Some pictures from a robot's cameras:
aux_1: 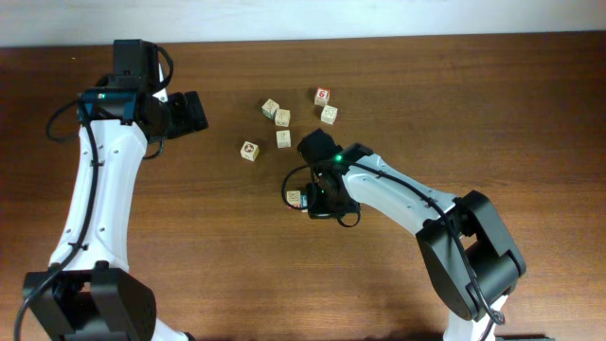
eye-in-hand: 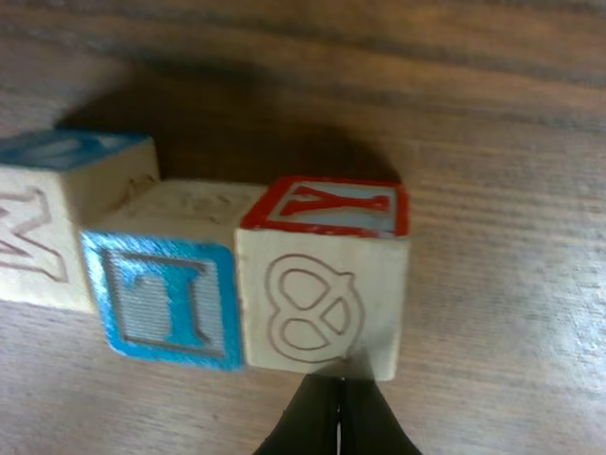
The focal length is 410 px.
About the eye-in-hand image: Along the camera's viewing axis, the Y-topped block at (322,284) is 7 centimetres out.
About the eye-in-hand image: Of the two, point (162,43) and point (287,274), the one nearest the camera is point (287,274).
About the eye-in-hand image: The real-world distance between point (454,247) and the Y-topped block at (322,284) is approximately 4 centimetres.
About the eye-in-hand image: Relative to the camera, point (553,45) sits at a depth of 7 centimetres.
